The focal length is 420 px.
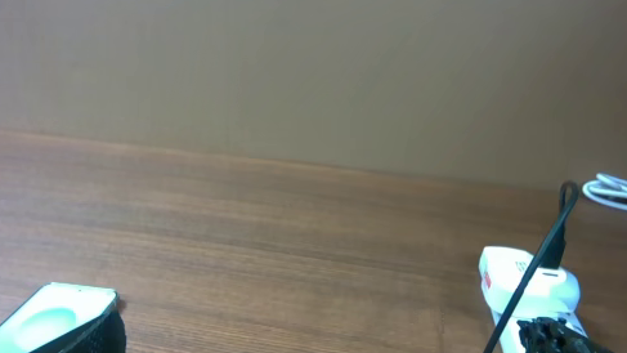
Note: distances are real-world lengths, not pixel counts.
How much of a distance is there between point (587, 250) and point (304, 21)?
44.8 cm

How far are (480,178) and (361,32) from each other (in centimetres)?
27.5

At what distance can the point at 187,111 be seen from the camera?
25.22 inches

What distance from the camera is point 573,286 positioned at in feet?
1.055

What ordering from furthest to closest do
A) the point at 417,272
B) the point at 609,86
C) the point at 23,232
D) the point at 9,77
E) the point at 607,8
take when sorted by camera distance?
the point at 9,77 > the point at 609,86 > the point at 607,8 > the point at 23,232 > the point at 417,272

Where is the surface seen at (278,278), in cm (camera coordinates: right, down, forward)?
(-3.3, 9.7, 39.4)

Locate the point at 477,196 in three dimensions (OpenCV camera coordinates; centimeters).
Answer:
(22.7, 2.8, 57.1)

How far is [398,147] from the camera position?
0.614m

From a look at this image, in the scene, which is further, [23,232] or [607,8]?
[607,8]

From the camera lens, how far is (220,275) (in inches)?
15.58

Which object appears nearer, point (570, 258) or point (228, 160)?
point (570, 258)

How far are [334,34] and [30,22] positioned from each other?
445mm

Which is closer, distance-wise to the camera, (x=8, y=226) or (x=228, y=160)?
(x=8, y=226)

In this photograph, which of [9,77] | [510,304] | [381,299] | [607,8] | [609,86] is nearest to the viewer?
[510,304]

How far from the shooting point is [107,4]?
591 mm

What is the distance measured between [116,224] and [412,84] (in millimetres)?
410

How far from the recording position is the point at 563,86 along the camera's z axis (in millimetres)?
543

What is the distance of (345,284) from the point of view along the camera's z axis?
39.3cm

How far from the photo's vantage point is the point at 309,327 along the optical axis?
0.341 meters

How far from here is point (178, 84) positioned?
2.047ft

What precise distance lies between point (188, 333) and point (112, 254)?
0.138 meters

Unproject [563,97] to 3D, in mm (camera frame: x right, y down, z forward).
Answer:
(336, -106, 549)

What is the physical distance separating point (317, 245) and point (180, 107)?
1.088 ft
